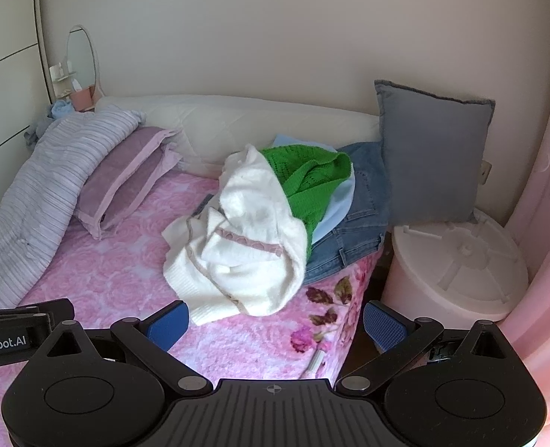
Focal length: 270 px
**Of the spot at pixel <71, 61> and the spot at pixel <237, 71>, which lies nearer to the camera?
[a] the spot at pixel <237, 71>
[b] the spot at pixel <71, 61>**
[a]

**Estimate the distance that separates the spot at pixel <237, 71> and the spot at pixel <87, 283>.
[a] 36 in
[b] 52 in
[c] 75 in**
[a]

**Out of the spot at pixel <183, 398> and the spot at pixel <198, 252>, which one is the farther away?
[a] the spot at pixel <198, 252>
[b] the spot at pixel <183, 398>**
[a]

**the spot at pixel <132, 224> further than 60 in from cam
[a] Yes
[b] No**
[b]

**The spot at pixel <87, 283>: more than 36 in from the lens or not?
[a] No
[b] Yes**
[a]

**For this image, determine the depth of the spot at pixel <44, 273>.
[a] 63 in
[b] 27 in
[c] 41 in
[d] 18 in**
[b]

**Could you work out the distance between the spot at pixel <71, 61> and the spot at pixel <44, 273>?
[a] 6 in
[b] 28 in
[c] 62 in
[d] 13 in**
[c]

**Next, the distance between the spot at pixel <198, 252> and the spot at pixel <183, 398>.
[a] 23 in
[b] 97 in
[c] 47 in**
[a]

